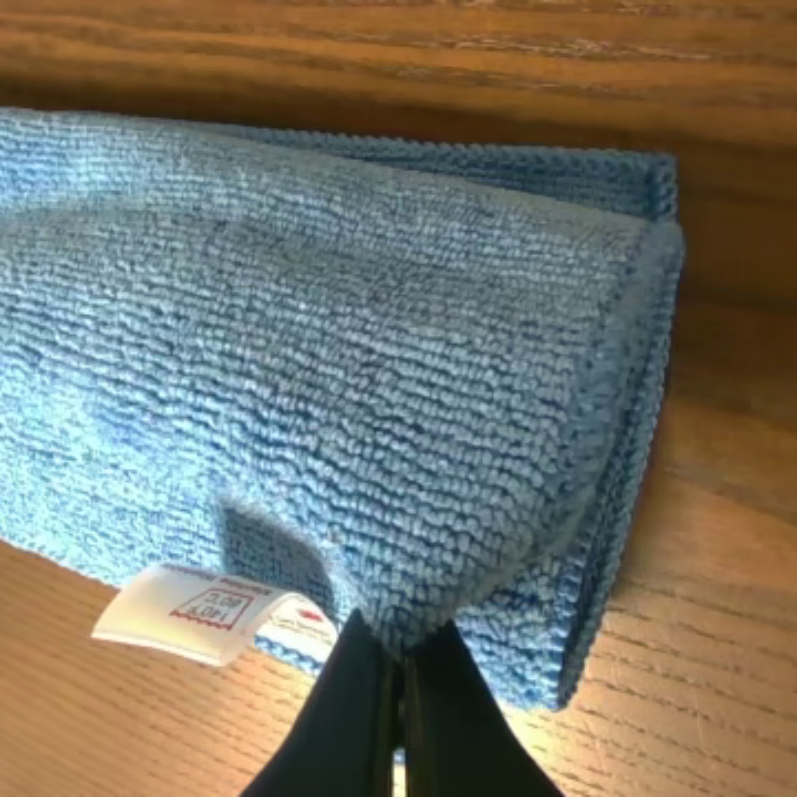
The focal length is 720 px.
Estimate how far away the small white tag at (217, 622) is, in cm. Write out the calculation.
Actual size ≈ 1.4 cm
Endpoints: (208, 662), (228, 576)
Size in pixels = √((228 − 208)² + (662 − 576)²) = 88 px
Distance from the camera = focal length × actual size ÷ size in pixels = 720 × 1.4 ÷ 88 = 11.5 cm
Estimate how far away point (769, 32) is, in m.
0.12
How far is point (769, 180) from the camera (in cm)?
11.9
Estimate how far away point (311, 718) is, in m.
0.06
